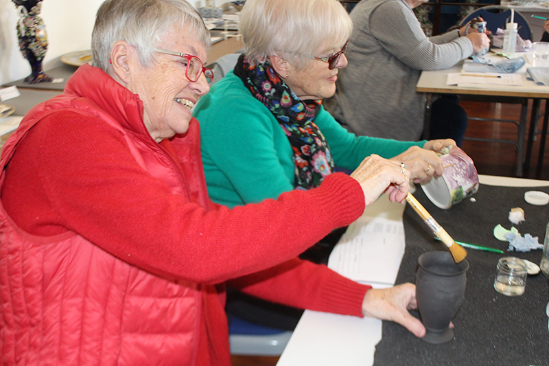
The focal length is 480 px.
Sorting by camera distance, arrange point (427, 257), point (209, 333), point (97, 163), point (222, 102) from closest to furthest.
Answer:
point (97, 163), point (427, 257), point (209, 333), point (222, 102)

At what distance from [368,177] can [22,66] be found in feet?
6.69

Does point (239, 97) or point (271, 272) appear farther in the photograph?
point (239, 97)

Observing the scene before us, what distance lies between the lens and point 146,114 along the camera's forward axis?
1.00 meters

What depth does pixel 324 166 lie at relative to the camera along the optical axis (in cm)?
157

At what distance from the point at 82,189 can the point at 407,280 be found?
67 cm

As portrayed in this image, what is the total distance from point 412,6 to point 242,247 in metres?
2.51

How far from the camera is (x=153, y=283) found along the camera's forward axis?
3.03 ft

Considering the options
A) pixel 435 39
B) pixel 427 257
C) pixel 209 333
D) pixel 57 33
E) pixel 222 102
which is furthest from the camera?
pixel 435 39

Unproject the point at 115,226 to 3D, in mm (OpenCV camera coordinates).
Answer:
(-248, 69, 750)

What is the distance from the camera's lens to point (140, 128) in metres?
0.91

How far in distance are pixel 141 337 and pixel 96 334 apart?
90mm

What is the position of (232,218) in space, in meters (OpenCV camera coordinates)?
(-0.07, 0.06, 0.79)

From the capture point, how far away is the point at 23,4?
6.57ft

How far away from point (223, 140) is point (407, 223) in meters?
0.54

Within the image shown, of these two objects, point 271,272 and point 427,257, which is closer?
point 427,257

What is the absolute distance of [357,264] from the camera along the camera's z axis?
1112 millimetres

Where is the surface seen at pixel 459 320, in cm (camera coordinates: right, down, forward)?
(34, 25, 88)

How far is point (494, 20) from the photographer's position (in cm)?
358

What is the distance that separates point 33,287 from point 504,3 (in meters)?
5.72

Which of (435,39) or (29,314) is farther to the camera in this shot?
(435,39)

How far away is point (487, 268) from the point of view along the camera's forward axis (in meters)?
1.03

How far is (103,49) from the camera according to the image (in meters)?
0.95
